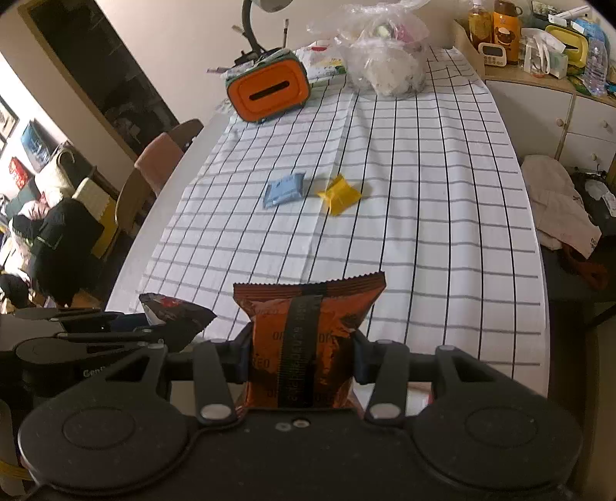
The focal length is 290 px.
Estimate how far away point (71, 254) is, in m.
1.343
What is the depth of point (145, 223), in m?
0.615
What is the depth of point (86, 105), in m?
1.397
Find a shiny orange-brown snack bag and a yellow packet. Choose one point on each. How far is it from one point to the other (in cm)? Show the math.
Shiny orange-brown snack bag: pixel (308, 339), depth ≈ 10.9 cm
Yellow packet: pixel (341, 195), depth ≈ 42.9 cm
Difference across the image ≈ 14.5 cm
Depth difference = 42.9 − 10.9 = 32.0 cm
Straight-line distance = √(difference across the image² + depth difference²) = √(14.5² + 32.0²) = 35.1 cm
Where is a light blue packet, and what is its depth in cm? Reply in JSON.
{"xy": [283, 190], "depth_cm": 48.0}
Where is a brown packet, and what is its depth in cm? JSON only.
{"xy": [173, 308], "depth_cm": 20.6}
